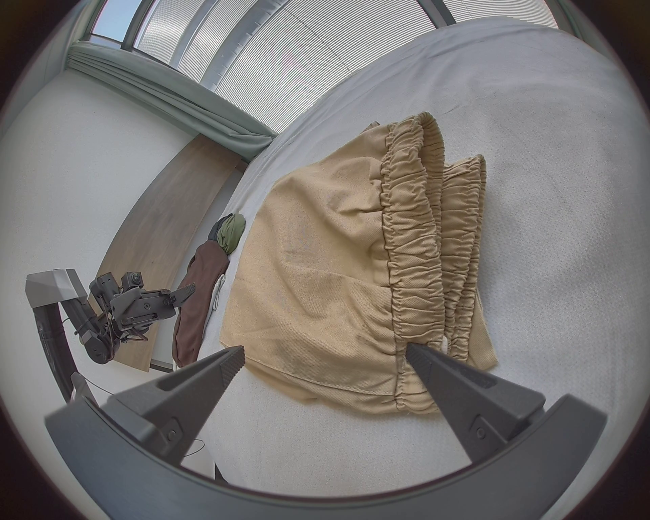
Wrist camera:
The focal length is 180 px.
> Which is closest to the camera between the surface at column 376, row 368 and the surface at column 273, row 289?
The surface at column 376, row 368.
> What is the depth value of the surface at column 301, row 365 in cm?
9.8 cm.
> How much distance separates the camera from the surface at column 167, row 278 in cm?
69.4 cm.
